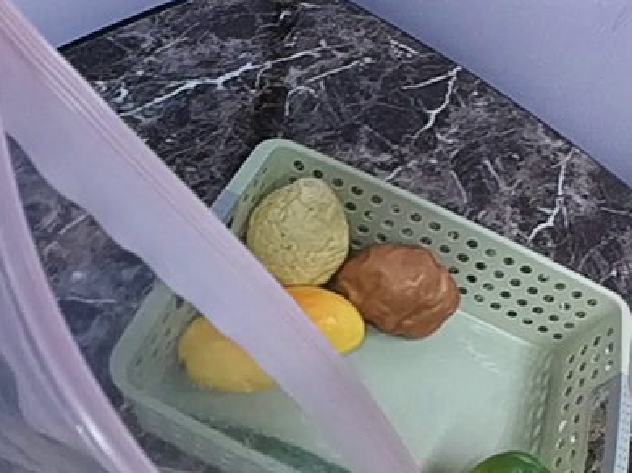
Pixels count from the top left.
<question>Say which is more distant from the camera: the surface at (585, 54) or the surface at (480, 378).</question>
<answer>the surface at (585, 54)</answer>
<question>Check which of the surface at (71, 28) and the surface at (317, 259) is farther from the camera.</question>
<answer>the surface at (71, 28)</answer>
<question>Please determine whether the surface at (611, 320) is closer to the camera than the surface at (569, 117). (yes/no)</question>
<answer>yes</answer>
<question>What is the distance between the camera and the surface at (427, 251)?</question>
<answer>~37.0 centimeters</answer>
